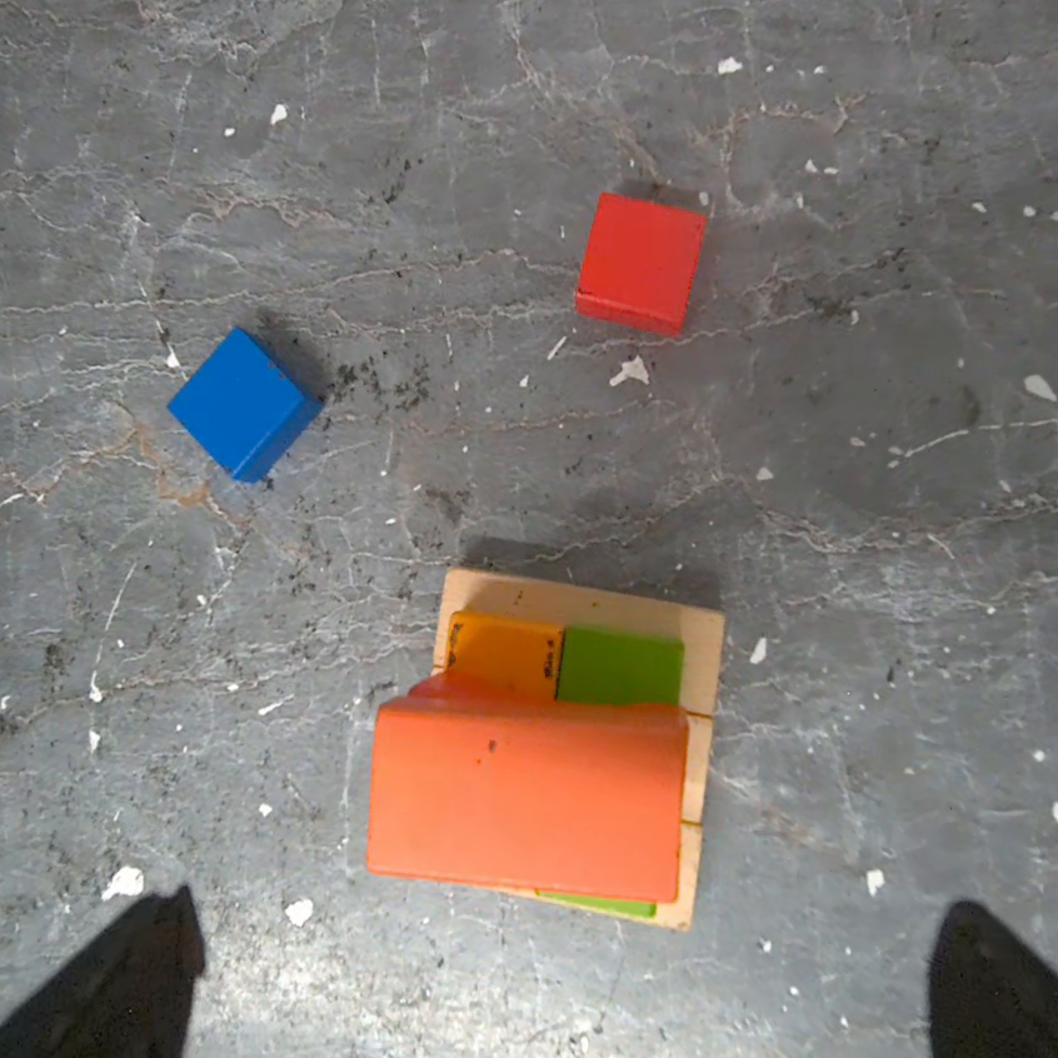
Query: In a Ken Burns effect going from the blue cube near (245, 402) to the orange block near (508, 654), does the view drift right or left?
[A] right
[B] left
Result: A
Query: Suppose a depth sensor's output is colored so far things are bright and near things are dark. Which of the blue cube near (245, 402) or the red-orange bar near (527, 798) shows up darker?
[A] the red-orange bar
[B] the blue cube
Result: A
Query: Zoomed in at the bottom of this image and scrolling up, which of the red cube near (639, 264) or the red-orange bar near (527, 798) comes into view first?
[A] the red cube
[B] the red-orange bar
Result: B
Query: If the orange block near (508, 654) and the blue cube near (245, 402) exchange spots in this image, where does the blue cube near (245, 402) sit relative to the orange block near (508, 654), left or right?
[A] right
[B] left
Result: A
Query: Within the frame, could more equal-width items be lined up side by side to the right of the tower near (698, 617) than to its left?
[A] no
[B] yes
Result: A
